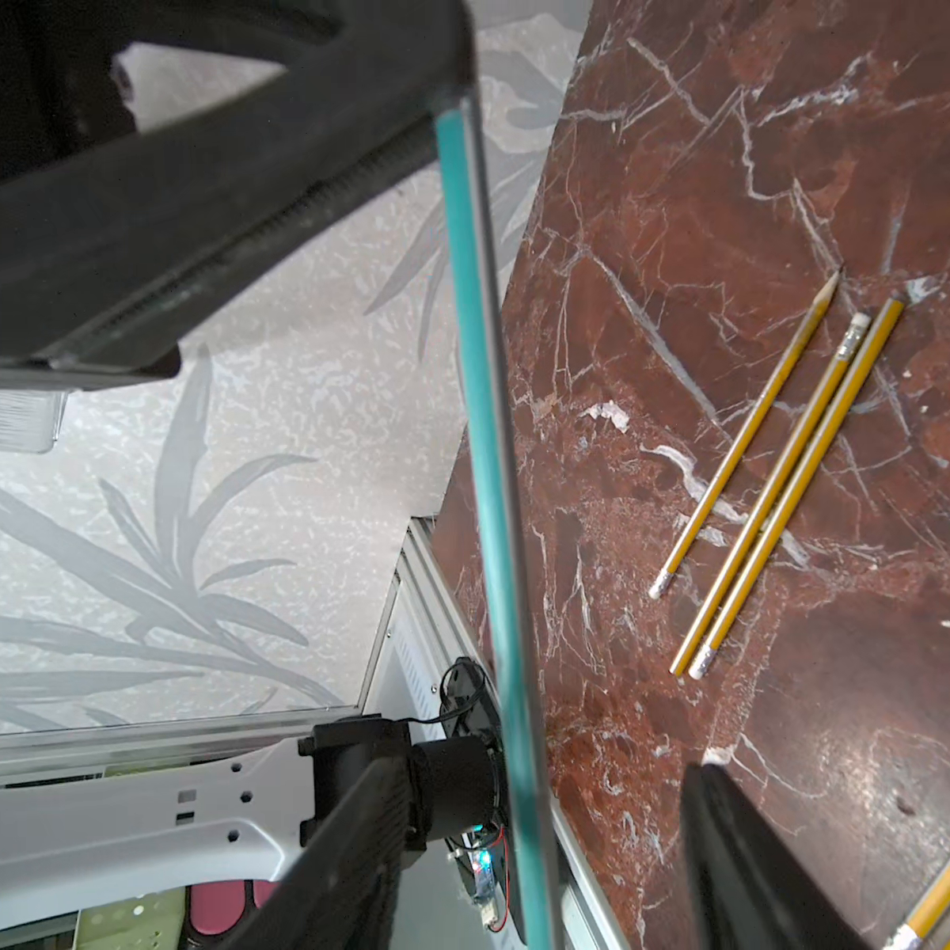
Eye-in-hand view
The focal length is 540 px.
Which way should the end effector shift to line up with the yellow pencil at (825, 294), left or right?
right

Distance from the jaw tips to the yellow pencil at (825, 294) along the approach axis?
7.6 inches

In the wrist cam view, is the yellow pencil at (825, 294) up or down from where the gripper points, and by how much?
1.9 inches up

